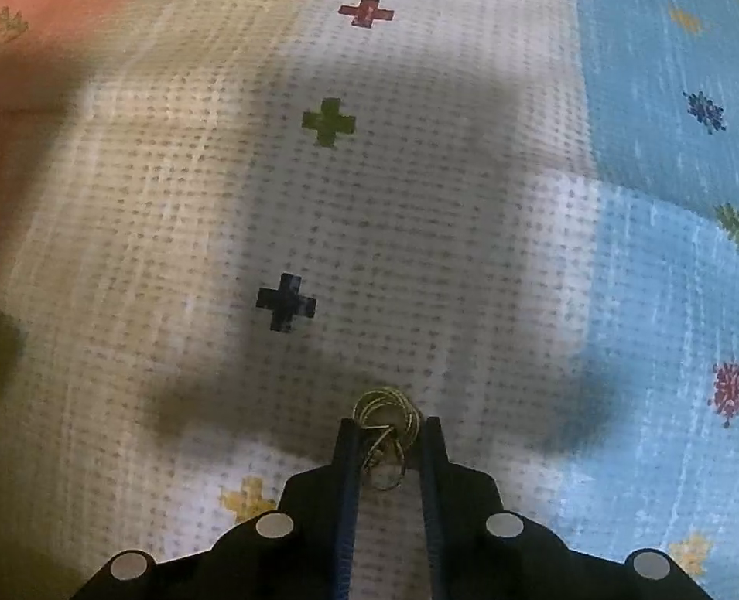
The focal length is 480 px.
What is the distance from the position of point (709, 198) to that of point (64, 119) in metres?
0.24

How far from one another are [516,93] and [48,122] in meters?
0.17

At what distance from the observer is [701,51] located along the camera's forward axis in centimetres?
15.9

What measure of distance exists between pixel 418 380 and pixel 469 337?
0.02m

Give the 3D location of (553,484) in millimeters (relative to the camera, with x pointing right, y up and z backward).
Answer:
(49, -49, -115)

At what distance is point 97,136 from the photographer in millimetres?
140

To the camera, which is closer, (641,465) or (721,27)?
(641,465)

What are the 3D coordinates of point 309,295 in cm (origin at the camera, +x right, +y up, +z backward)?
(-1.6, 0.1, -12.8)

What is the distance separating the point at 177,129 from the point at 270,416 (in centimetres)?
9.6

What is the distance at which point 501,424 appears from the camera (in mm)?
119

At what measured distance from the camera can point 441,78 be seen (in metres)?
0.14

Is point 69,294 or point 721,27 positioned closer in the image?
point 69,294

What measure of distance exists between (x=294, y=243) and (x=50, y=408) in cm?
9.1

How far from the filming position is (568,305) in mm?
126

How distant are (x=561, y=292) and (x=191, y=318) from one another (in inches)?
4.08

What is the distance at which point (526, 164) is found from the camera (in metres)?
0.14

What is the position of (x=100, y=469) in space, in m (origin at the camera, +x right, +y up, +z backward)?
(-0.079, -0.048, -0.115)

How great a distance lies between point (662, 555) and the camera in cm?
6.0

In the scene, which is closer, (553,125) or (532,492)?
(532,492)

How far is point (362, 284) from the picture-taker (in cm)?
12.8

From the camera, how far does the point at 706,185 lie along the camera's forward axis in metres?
0.14
